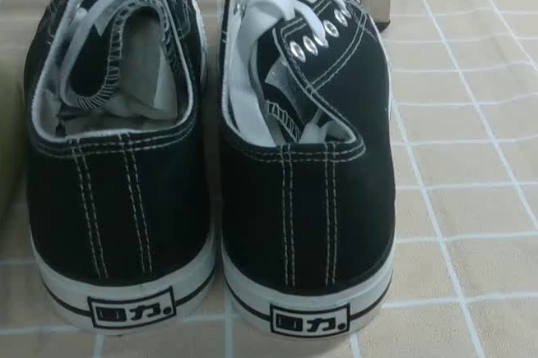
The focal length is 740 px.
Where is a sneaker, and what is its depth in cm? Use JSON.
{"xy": [305, 150], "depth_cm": 24.2}
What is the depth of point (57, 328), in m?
0.287
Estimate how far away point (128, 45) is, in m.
0.295
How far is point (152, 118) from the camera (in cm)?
29.0
